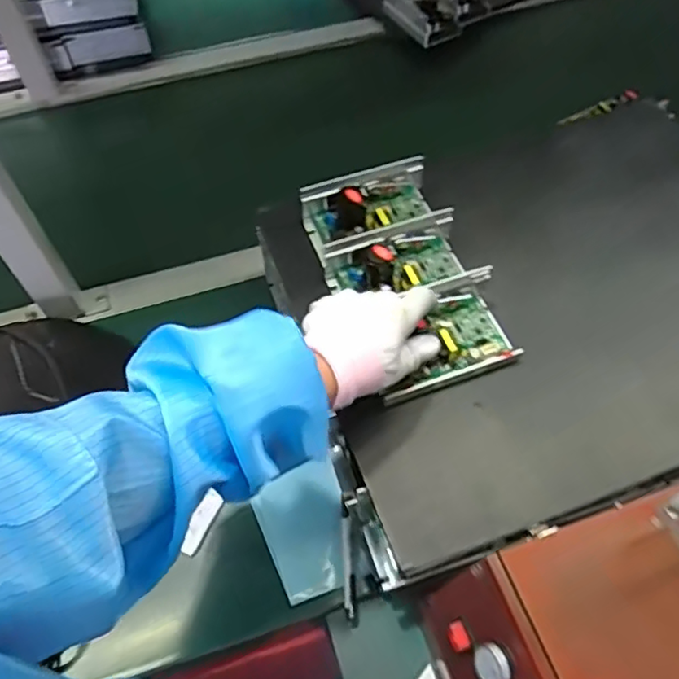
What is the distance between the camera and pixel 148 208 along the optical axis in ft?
3.188

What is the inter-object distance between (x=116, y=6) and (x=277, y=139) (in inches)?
12.63

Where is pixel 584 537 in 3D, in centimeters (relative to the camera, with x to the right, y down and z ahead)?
(17.3, 14.0, 42.3)

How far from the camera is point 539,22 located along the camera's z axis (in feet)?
3.324

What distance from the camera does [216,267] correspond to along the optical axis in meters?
0.770

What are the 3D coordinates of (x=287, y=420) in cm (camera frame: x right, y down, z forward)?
(-3.1, 4.9, 36.0)

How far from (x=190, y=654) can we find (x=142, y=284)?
43.5 centimetres

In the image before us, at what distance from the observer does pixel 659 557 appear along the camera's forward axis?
1.347ft

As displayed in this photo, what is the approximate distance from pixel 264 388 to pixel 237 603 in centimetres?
29.2

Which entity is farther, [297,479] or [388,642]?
[297,479]

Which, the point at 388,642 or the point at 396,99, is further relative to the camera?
the point at 396,99

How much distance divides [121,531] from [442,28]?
941 millimetres

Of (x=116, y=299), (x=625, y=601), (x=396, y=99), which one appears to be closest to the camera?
(x=625, y=601)

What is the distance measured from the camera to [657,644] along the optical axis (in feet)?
1.255

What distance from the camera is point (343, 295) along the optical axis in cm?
46.8

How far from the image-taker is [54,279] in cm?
69.4

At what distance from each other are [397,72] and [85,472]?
2.844ft

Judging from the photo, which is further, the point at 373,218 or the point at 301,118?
the point at 301,118

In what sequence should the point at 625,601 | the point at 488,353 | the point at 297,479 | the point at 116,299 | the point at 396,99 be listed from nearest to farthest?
the point at 625,601, the point at 488,353, the point at 297,479, the point at 116,299, the point at 396,99

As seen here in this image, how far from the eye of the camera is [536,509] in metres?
0.462

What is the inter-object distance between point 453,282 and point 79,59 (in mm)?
833

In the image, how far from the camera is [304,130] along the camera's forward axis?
0.996 meters

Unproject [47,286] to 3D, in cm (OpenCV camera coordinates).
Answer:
(-33.7, -6.2, 69.2)
